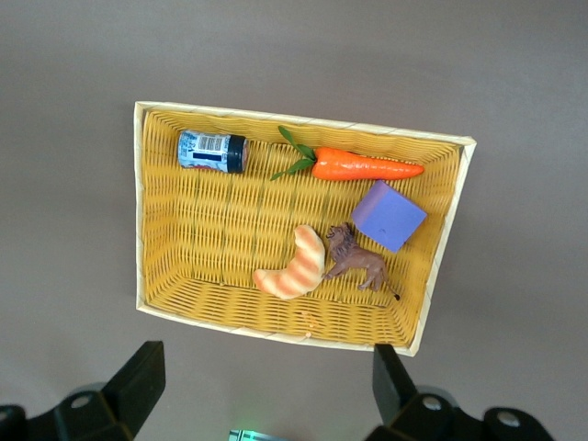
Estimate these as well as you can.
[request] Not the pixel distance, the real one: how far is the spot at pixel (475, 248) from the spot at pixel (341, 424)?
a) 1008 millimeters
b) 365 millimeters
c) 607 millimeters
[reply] b
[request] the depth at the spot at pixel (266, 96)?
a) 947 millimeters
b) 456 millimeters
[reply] b
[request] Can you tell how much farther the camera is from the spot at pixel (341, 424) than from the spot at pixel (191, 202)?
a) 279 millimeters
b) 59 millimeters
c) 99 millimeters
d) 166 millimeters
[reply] c
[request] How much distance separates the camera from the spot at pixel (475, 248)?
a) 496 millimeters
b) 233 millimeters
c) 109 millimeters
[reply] a
